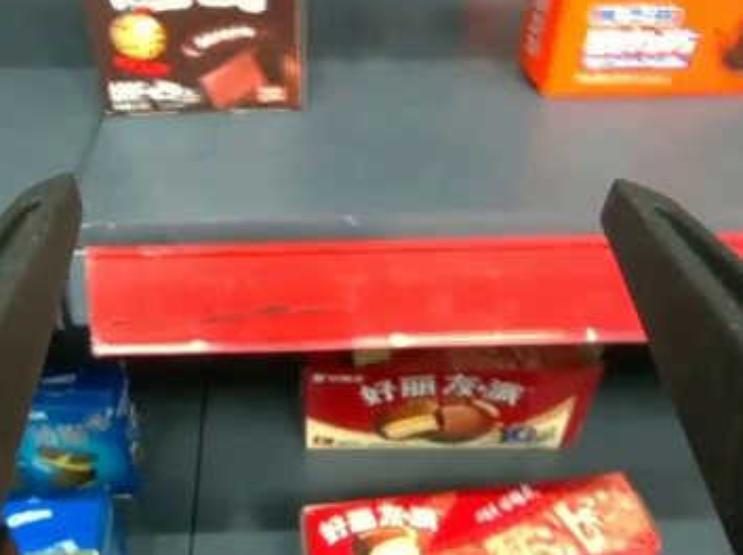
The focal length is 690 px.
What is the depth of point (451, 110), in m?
0.317
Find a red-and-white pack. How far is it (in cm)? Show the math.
Pixel: (565, 532)
Opposite edges: (302, 529), (653, 529)
Apparent span = 653 - 302 = 351 px
Real span ≈ 24.0 cm
Distance from the camera = focal length · real span / apparent span = 690 · 24.0 / 351 = 47.2 cm
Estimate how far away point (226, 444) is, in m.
0.654
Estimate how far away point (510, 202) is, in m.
0.262
